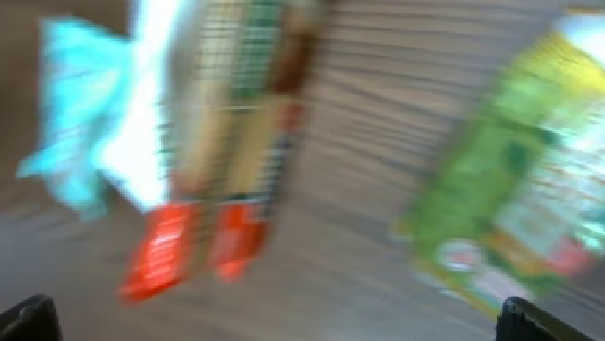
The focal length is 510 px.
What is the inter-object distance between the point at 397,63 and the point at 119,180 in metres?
0.221

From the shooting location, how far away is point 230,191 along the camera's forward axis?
27.0 centimetres

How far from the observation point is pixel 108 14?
358 mm

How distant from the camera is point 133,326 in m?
0.384

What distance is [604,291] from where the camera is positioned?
9.24 inches

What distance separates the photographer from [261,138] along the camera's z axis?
0.267 m

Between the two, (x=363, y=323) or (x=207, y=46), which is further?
(x=363, y=323)

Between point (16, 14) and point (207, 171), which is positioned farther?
point (16, 14)

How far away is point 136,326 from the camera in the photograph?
0.382 metres

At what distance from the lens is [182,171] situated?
0.864 ft

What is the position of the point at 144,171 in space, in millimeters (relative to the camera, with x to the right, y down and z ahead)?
(-101, 0, 319)

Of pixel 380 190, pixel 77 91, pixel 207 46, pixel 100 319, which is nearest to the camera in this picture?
pixel 207 46

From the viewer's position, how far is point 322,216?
29.6cm

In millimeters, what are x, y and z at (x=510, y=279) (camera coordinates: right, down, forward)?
(84, 44, 212)

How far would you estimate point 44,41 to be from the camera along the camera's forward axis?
15.57 inches

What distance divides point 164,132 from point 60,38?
0.457 feet

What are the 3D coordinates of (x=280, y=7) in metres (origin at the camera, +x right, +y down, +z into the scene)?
(-0.011, -0.079, 0.240)

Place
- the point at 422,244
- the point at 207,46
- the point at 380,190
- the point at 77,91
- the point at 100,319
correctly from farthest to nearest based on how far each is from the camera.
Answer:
the point at 100,319, the point at 77,91, the point at 380,190, the point at 207,46, the point at 422,244

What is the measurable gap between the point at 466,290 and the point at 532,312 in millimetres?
137

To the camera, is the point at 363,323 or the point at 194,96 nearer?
the point at 194,96

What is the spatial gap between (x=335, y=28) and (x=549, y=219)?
145mm
